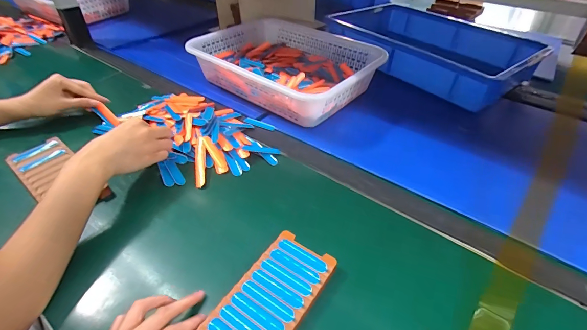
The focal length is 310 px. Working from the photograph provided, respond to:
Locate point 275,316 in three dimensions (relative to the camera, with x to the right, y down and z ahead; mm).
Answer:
(-18, 147, 304)

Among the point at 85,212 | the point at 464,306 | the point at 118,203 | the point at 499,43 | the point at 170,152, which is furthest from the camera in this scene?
the point at 499,43

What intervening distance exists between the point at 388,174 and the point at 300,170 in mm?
133

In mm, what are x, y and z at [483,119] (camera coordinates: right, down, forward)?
(357, -86, 590)

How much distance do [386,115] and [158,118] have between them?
42.0 cm

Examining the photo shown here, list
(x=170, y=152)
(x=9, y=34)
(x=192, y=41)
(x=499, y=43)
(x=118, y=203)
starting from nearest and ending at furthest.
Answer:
(x=118, y=203) < (x=170, y=152) < (x=192, y=41) < (x=499, y=43) < (x=9, y=34)

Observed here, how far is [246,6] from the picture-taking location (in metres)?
0.788

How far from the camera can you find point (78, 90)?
1.798 feet

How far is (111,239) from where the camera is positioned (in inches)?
15.53

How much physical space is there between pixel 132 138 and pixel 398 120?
0.451 metres

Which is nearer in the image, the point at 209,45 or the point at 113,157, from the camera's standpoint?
the point at 113,157

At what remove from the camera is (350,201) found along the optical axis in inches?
16.50

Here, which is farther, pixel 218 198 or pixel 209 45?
pixel 209 45

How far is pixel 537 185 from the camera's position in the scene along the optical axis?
14.77 inches

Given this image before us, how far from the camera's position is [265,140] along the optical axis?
0.536m

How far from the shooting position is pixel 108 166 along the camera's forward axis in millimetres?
383

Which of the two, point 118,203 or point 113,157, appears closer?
point 113,157

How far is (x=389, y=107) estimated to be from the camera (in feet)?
2.035

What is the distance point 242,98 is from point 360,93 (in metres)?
0.238

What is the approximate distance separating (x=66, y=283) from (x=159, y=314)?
0.136 meters

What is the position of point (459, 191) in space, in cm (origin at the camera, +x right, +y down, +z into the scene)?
(23.2, 3.7, 43.9)

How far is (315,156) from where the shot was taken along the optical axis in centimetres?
49.8

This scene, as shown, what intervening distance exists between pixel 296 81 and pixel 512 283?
1.492 feet
